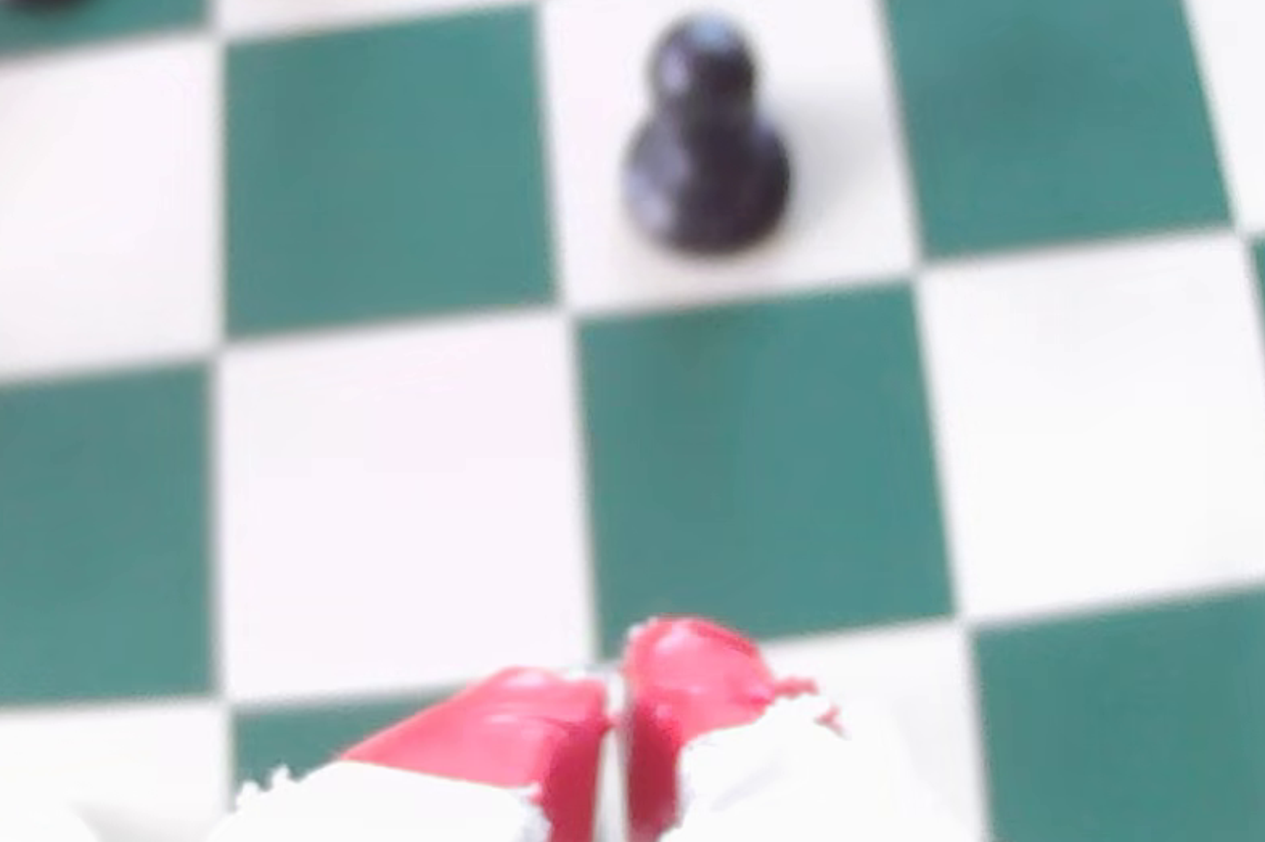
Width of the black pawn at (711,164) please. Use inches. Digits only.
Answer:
0.6
